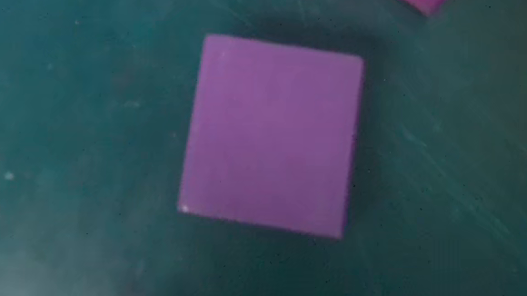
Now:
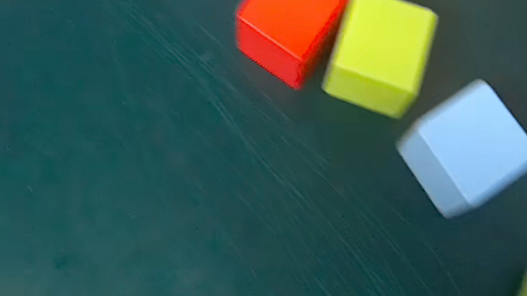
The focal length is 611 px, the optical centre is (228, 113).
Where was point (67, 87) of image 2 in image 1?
[256, 281]
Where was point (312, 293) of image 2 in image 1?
out of view
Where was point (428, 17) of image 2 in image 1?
out of view
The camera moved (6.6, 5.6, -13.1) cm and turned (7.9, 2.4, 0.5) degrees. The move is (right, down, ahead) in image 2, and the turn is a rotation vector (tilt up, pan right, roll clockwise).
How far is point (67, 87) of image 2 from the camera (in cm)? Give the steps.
Match in image 1: (256, 281)
Lens distortion: small, but non-square pixels can throw off triangulation
Estimated depth ≈ 24.5 cm
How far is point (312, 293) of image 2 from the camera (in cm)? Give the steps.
Match in image 1: out of view, so can't triangulate
Estimated depth ≈ 22.1 cm
